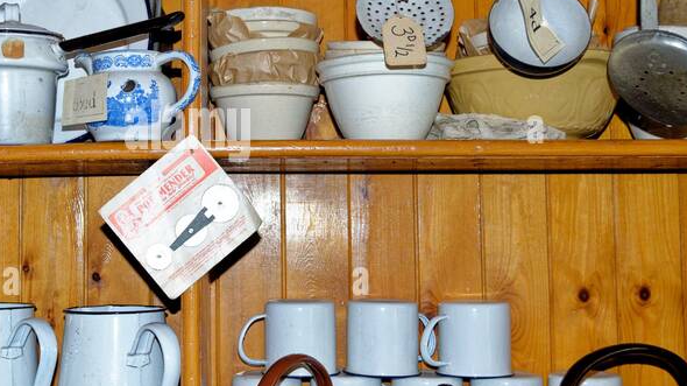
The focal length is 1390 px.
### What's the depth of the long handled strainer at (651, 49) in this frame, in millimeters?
Around 1385 millimeters.

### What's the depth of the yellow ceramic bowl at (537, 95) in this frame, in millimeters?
Around 1404 millimeters.

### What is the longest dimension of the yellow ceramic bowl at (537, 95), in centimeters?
17.2 centimeters.

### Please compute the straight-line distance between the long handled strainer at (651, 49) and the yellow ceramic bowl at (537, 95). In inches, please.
Approximately 4.7 inches.

